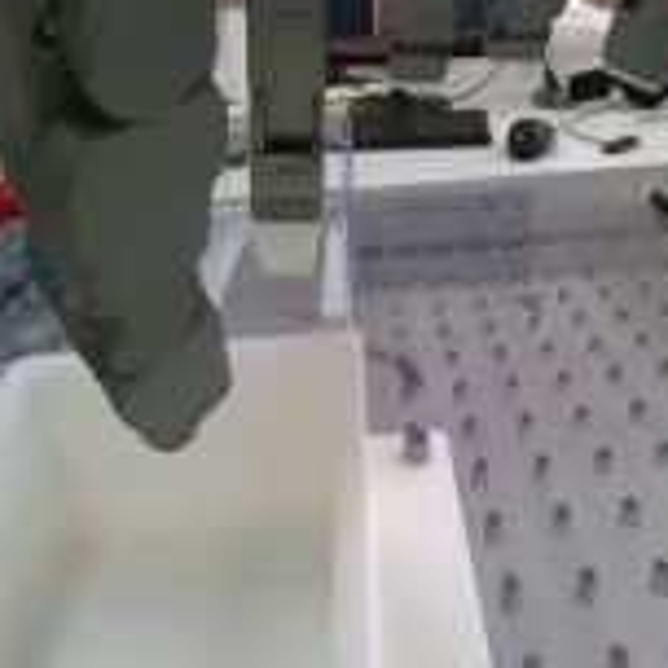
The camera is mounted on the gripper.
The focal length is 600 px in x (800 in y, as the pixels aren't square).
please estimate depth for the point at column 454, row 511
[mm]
200 millimeters
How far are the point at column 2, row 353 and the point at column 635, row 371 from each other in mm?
323 millimeters
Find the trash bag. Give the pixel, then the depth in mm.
not in frame
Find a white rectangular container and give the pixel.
column 296, row 450
